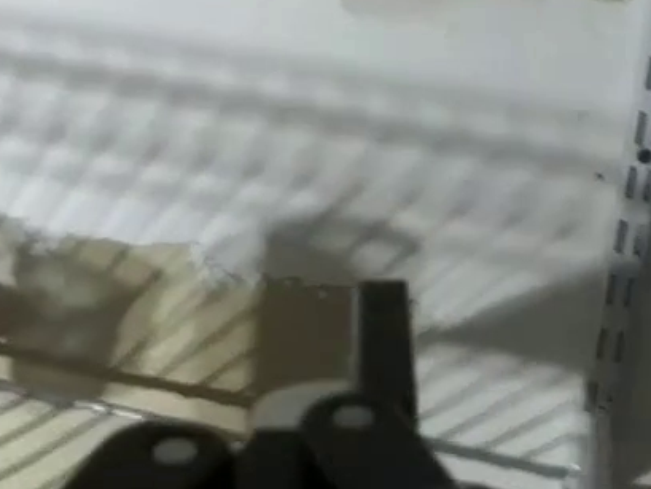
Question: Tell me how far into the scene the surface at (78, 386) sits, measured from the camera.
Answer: 770mm

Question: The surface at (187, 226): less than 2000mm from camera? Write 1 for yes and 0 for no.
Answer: 1

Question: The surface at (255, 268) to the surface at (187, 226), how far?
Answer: 52mm

